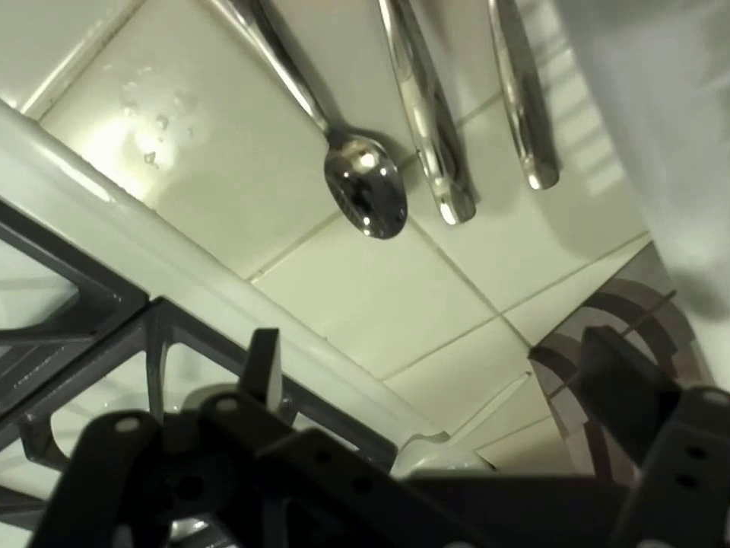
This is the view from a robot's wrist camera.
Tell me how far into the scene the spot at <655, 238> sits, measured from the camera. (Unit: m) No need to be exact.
About 0.14 metres
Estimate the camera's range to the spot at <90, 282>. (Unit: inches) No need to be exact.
About 10 inches
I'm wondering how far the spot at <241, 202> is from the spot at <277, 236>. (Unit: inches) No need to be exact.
About 1 inch
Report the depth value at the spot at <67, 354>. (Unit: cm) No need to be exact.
About 29 centimetres
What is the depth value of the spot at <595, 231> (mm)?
About 283 millimetres
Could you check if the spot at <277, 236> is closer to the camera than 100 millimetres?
No
